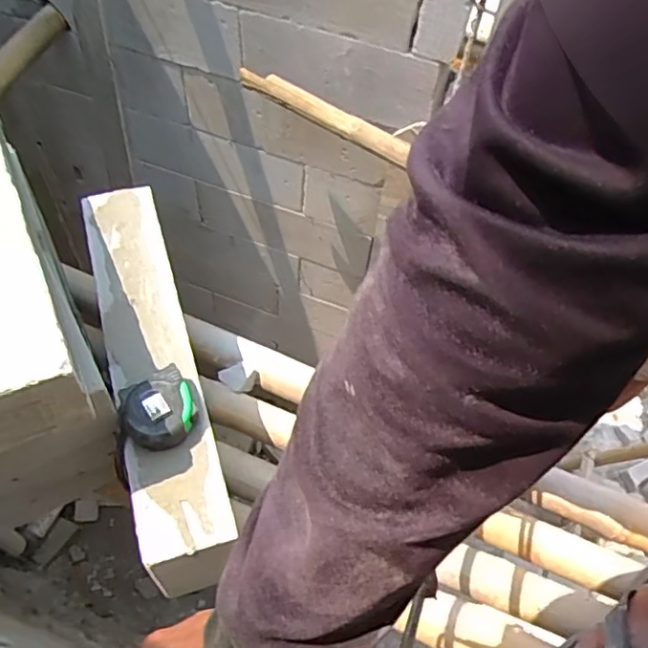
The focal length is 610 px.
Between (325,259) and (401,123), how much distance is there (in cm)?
66.5

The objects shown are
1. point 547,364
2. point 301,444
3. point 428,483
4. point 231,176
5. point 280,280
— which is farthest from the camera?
point 280,280

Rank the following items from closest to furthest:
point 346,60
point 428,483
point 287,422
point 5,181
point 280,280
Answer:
point 428,483 < point 5,181 < point 287,422 < point 346,60 < point 280,280

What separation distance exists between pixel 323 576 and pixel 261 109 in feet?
5.225

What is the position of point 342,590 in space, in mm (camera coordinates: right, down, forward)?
(7, 105, 241)

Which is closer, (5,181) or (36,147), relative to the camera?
(5,181)

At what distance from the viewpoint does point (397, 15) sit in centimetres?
130.2

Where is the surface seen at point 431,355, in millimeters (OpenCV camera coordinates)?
(33, 10, 189)

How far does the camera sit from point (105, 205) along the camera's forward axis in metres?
0.908

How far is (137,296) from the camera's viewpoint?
2.686ft

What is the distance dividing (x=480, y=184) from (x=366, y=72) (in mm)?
1357

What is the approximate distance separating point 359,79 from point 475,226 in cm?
137.9

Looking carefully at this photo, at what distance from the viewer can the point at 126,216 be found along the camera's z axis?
2.936 feet

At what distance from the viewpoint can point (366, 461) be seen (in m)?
0.220

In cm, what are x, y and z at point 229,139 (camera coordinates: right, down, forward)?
(-28.1, -55.3, 182.1)

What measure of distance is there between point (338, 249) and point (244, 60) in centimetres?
68.2

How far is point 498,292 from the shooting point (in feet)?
0.569

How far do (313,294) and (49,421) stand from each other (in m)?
1.749

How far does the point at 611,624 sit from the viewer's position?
75.9 cm

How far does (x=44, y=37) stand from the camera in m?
1.822

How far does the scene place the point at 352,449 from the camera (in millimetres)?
223

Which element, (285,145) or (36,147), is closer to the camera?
(285,145)

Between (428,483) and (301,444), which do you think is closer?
(428,483)
